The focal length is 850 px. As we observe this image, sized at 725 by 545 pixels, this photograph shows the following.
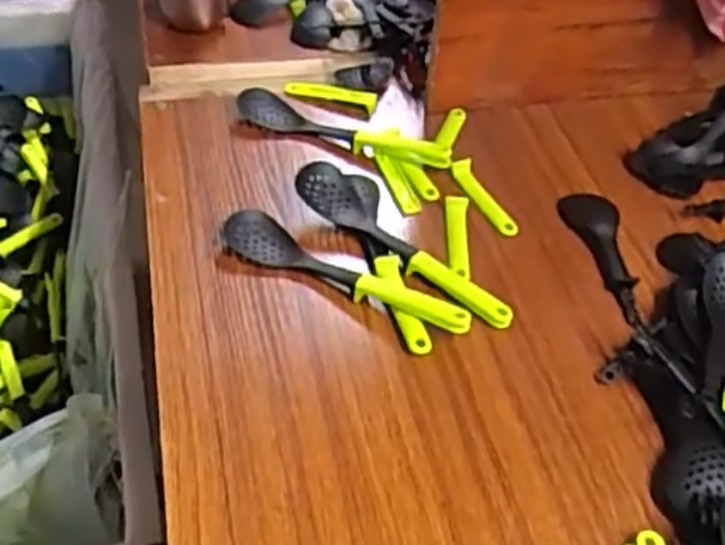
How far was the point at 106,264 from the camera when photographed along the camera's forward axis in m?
0.857

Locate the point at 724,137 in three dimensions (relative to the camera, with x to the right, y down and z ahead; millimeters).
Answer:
(299, -112, 682)

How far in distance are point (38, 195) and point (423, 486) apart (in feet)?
2.486

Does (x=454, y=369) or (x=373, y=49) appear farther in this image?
(x=373, y=49)

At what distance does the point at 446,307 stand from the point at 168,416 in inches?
6.93

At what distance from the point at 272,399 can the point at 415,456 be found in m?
0.090

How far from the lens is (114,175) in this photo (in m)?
0.949

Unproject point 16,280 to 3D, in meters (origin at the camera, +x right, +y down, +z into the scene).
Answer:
(-0.389, 0.009, 0.973)

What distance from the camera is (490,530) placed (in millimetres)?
446

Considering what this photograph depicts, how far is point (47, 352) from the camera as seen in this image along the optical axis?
92.1 centimetres

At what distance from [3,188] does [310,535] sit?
0.752 metres

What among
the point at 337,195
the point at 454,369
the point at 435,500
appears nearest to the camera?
the point at 435,500

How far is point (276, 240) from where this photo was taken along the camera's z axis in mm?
572

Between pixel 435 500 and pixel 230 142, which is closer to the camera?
pixel 435 500

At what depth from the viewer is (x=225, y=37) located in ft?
2.495

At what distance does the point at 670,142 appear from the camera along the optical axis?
0.686 metres

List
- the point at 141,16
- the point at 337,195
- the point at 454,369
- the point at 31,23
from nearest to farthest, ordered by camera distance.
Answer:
the point at 454,369, the point at 337,195, the point at 141,16, the point at 31,23

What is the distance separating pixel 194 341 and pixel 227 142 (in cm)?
20.9

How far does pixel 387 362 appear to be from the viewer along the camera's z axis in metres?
0.520

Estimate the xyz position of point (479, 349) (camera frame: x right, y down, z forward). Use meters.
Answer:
(0.072, 0.048, 0.520)

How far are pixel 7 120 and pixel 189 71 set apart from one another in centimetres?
45.3

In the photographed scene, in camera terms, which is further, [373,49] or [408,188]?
[373,49]

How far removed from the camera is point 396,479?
454 millimetres
